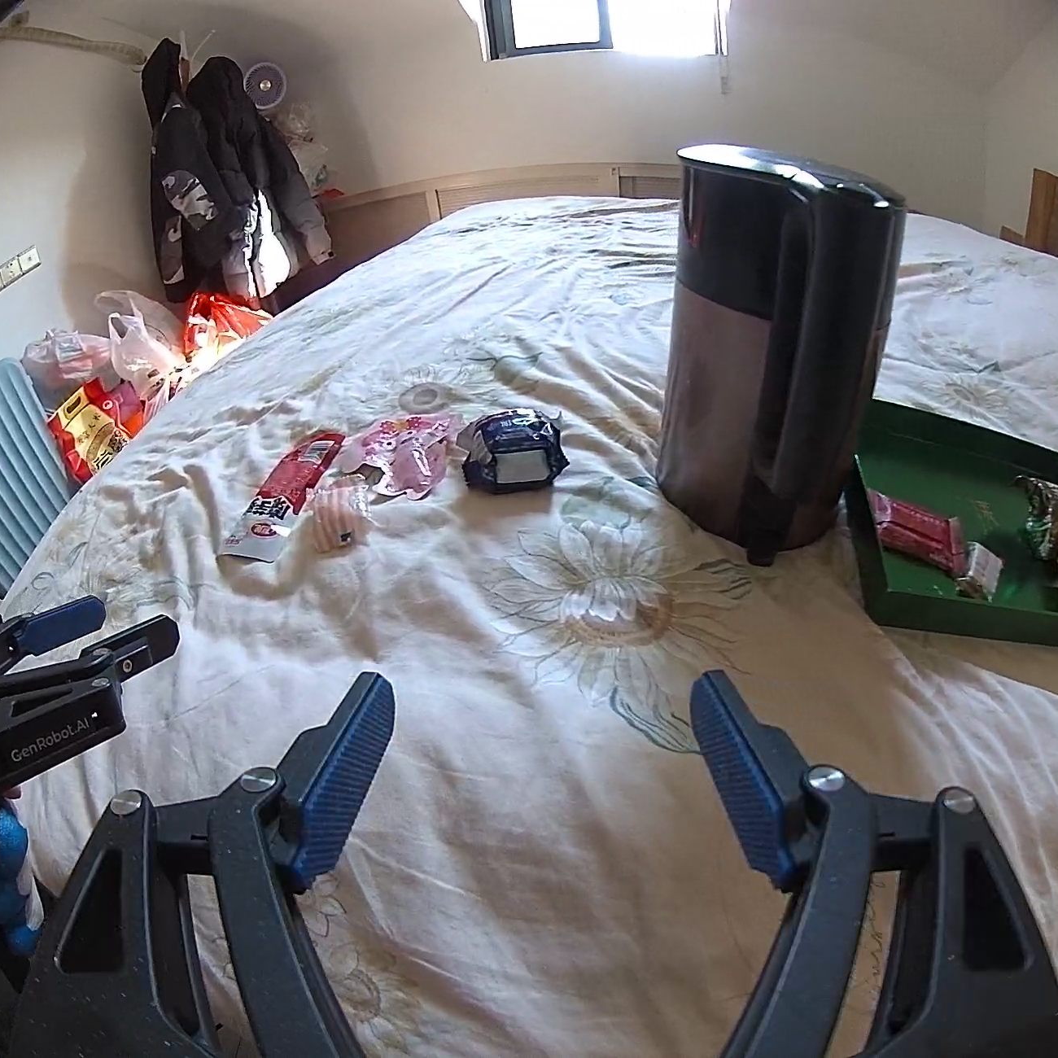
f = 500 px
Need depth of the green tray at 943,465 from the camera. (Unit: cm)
~34.3 centimetres
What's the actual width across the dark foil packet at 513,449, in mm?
~67 millimetres
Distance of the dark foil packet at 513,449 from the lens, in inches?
~13.0 inches
